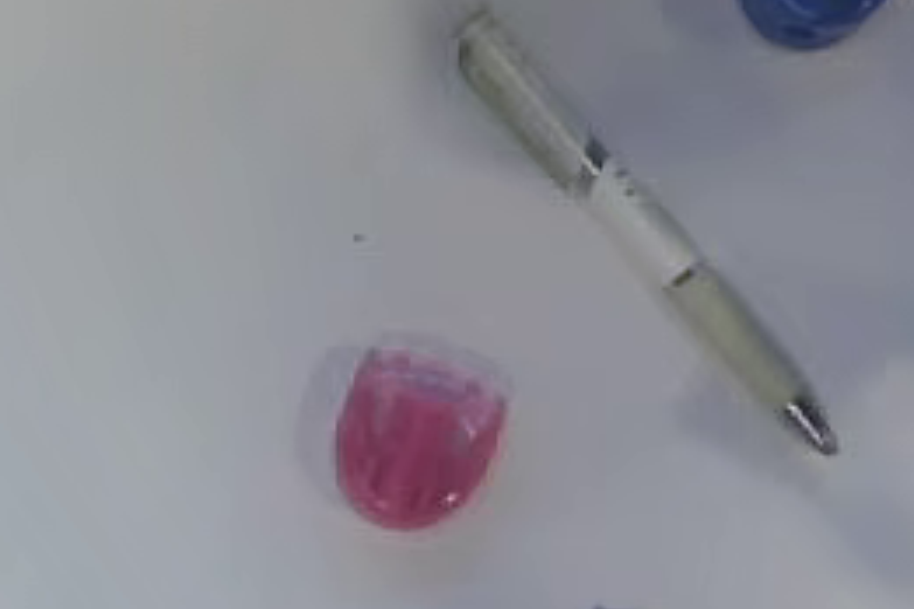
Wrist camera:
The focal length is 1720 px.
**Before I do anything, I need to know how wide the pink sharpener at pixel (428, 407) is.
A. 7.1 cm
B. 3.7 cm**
B

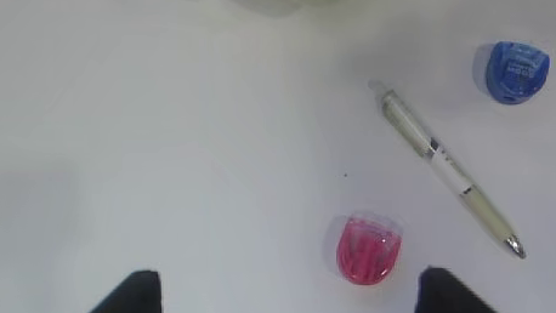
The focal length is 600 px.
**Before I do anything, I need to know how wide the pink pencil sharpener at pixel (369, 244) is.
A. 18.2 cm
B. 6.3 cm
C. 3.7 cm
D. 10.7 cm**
C

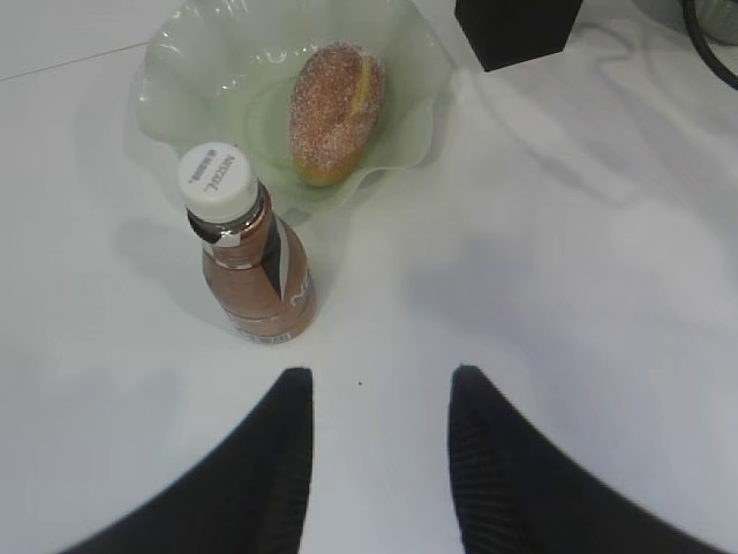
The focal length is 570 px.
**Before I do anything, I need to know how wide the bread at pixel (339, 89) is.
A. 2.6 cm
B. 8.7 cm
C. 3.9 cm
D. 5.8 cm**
D

